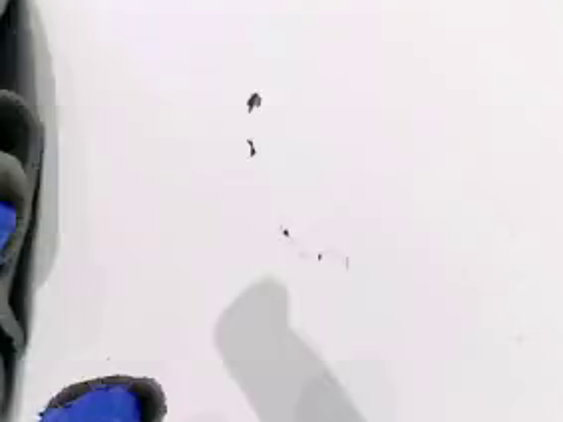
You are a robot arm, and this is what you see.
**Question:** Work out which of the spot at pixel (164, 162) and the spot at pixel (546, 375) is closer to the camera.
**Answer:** spot at pixel (546, 375)

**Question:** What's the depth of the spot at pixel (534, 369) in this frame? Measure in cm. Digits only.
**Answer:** 11.1

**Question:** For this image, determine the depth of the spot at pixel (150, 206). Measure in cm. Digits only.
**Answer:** 18.1

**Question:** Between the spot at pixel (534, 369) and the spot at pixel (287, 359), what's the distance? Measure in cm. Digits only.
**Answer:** 4.3

